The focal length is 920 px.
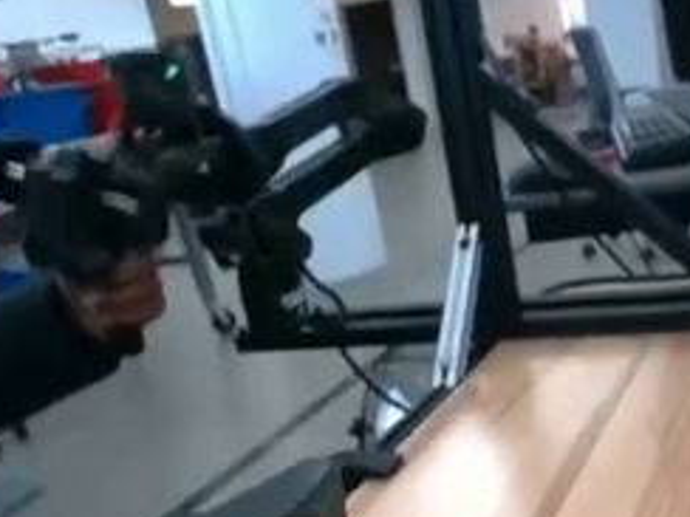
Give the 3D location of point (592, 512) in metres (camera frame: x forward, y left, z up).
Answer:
(0.479, -0.133, -0.138)

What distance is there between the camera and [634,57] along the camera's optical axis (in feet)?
13.152

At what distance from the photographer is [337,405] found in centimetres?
73.2

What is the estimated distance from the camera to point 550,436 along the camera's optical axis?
1.922 ft

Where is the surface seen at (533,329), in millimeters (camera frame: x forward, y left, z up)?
(795, -164, -61)

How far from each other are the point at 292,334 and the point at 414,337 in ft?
0.463

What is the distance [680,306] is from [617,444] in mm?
231

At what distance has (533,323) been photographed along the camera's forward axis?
0.794 metres

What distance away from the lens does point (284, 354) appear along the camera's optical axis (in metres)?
0.968

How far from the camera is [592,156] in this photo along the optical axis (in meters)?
0.801

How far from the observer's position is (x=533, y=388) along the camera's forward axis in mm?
670

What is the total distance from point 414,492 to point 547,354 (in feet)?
0.772

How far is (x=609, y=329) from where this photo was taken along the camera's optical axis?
29.97 inches

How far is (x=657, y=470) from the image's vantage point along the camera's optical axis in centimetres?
50.5

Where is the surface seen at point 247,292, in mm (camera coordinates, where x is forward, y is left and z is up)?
(918, 87, -34)
